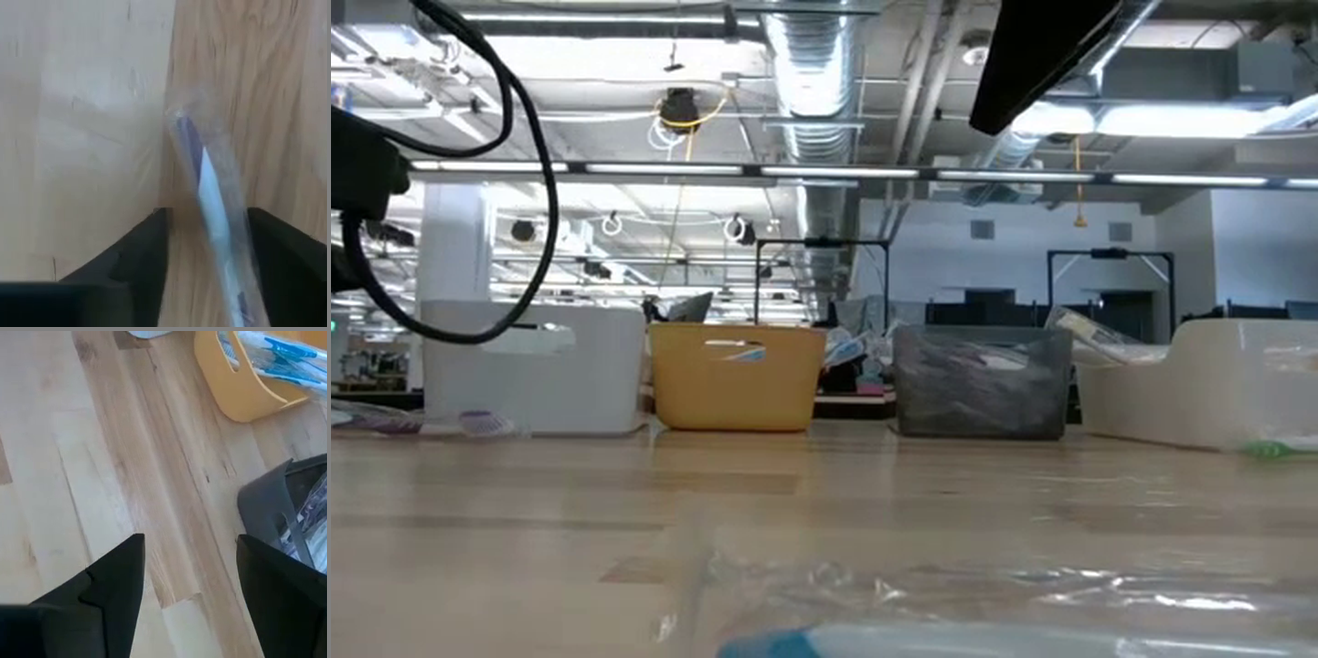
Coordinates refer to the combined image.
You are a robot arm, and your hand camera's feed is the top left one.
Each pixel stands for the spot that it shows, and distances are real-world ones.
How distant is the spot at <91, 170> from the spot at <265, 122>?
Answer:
roughly 6 centimetres
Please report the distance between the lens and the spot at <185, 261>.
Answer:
roughly 11 centimetres
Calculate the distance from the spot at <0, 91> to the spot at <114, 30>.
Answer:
roughly 4 centimetres
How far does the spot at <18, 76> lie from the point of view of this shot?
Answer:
roughly 10 centimetres
